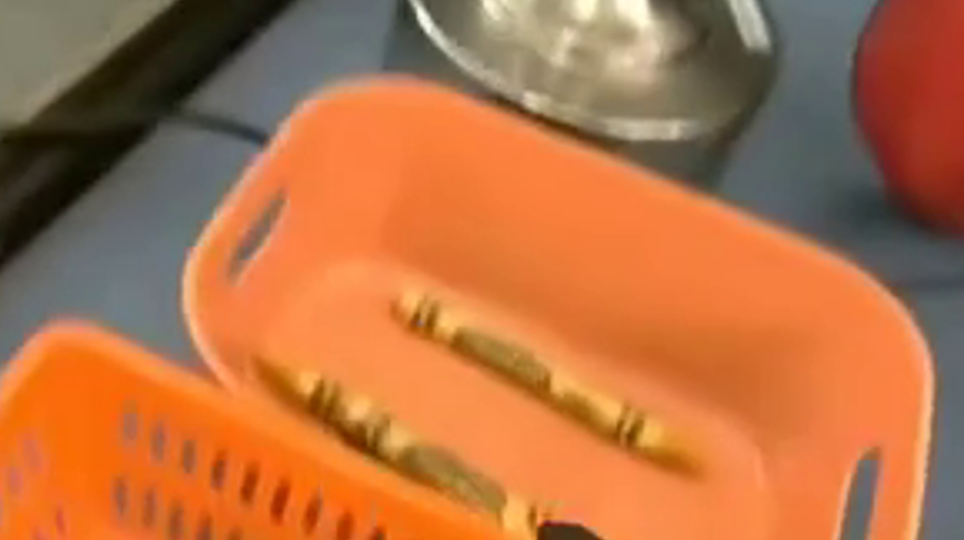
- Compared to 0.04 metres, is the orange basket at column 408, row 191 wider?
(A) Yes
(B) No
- (A) Yes
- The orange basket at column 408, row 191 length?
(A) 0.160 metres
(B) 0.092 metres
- (A) 0.160 metres
